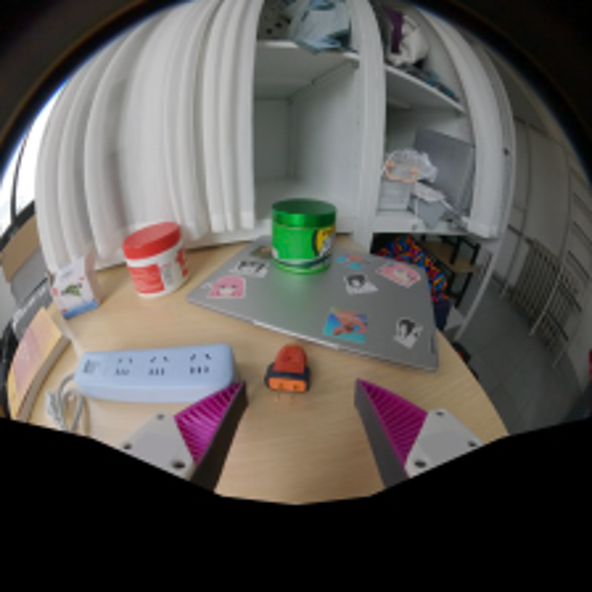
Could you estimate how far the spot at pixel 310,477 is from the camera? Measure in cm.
13.0 cm
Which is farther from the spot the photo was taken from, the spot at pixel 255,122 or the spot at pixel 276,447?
The spot at pixel 255,122
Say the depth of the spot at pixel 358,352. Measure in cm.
21.4 cm
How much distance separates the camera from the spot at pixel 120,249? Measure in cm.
32.8 cm
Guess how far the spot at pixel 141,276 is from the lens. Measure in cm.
27.4 cm
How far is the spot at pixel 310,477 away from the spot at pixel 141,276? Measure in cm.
31.6 cm
